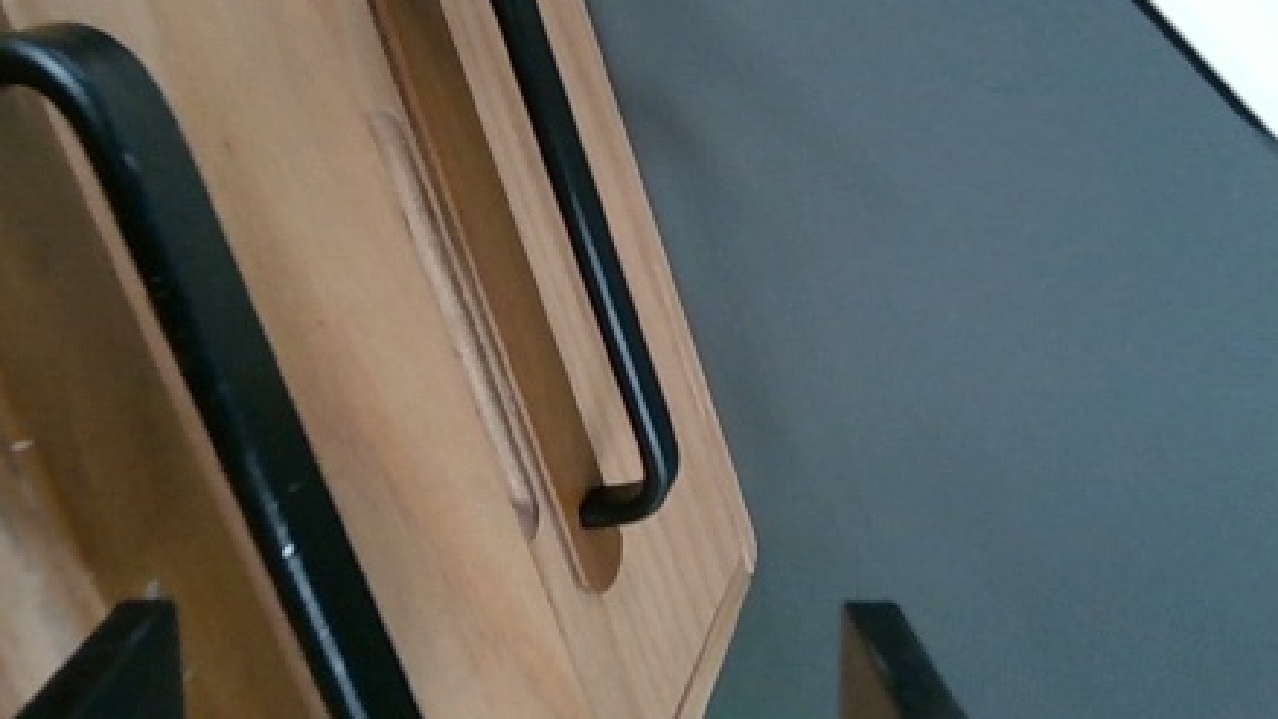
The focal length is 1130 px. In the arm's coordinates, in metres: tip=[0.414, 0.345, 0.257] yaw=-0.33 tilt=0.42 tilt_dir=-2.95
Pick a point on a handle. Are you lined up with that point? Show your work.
Handle: pixel (80, 68)
Going straight down, the gripper lands at: (825, 144)
Error right in the image ~ -0.055 m
Error up in the image ~ 0.075 m
Image right, in the arm's axes = (cos(yaw), sin(yaw)) = (cos(-0.33), sin(-0.33)) = (0.946, -0.324)
Image up, in the arm's axes = (-sin(yaw), cos(yaw)) = (0.324, 0.946)
Move = error right * image right + error up * image up = -0.055 * (0.946, -0.324) + 0.075 * (0.324, 0.946) = (-0.028, 0.089) m
New position = tip + move = (0.414, 0.345) + (-0.028, 0.089) = (0.386, 0.434) m
Distance to move = sqrt((-0.028)**2 + 0.089**2) = 0.093 m
Lined up (within 0.02 m)? 0.093 >= 0.02, so no
